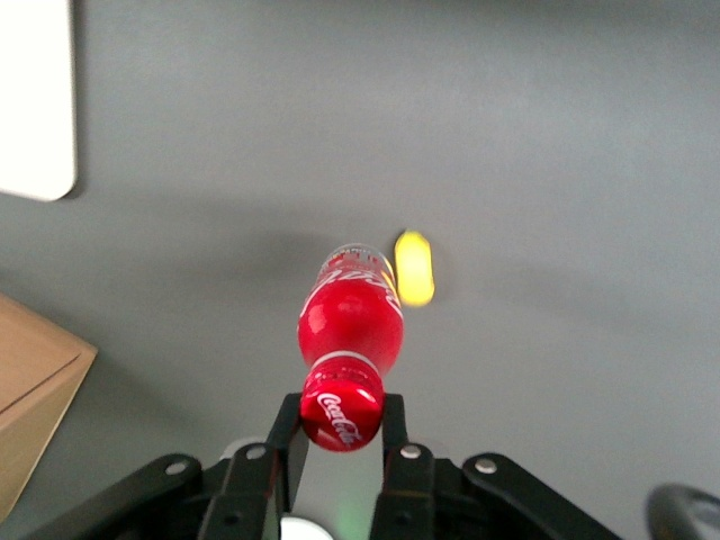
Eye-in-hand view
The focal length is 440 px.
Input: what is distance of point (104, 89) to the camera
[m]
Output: 0.476 m.
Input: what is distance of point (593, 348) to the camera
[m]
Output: 0.562 m.
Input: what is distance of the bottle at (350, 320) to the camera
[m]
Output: 0.181 m.
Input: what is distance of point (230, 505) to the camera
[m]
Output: 0.082 m.
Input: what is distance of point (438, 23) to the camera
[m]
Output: 0.440 m.
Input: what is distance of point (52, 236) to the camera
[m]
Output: 0.539 m.
